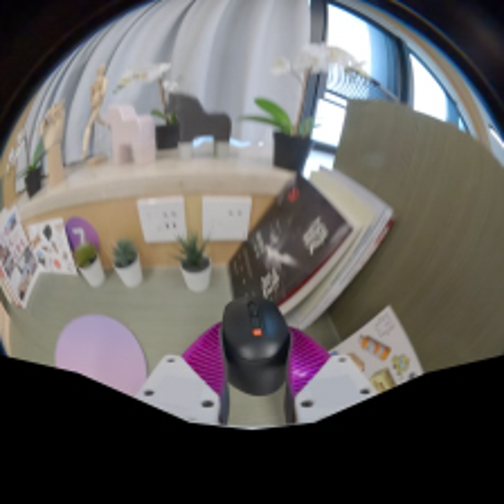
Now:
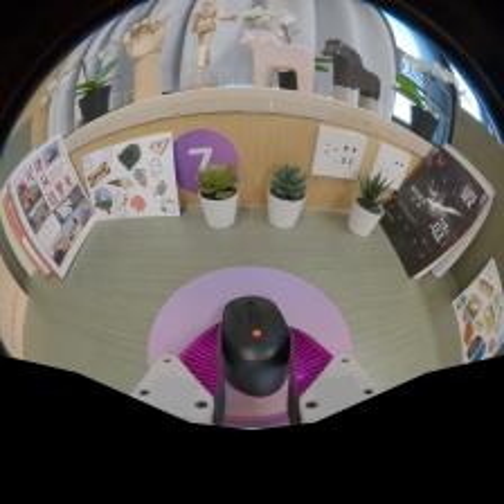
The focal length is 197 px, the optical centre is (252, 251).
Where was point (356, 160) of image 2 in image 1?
[179, 222]
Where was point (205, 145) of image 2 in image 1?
[79, 226]
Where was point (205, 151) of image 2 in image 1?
[80, 231]
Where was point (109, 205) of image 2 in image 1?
[44, 262]
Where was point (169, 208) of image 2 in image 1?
[71, 268]
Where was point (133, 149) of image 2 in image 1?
[48, 228]
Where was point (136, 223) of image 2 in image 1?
[57, 277]
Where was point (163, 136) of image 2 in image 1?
[59, 220]
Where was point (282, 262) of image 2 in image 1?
[119, 313]
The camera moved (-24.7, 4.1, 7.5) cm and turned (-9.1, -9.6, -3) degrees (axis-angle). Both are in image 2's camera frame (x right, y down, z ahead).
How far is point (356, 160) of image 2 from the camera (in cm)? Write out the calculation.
In image 1: (179, 222)
Lens distortion: too large to triangulate
Estimated depth: about 27.4 cm
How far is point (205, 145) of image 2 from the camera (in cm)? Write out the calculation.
In image 1: (79, 226)
Lens distortion: too large to triangulate
Estimated depth: about 26.4 cm
